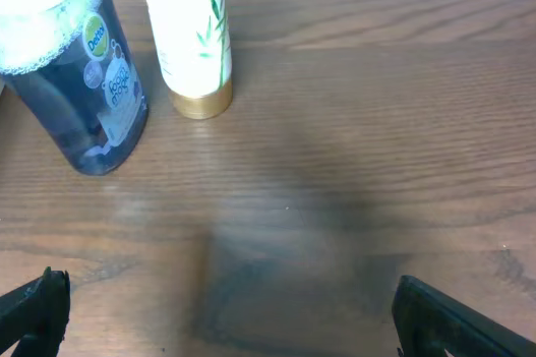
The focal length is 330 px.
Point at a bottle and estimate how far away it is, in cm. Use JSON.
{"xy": [53, 48], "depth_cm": 15.1}
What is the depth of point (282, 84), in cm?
25.7
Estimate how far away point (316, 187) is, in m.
0.21
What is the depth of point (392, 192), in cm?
20.5
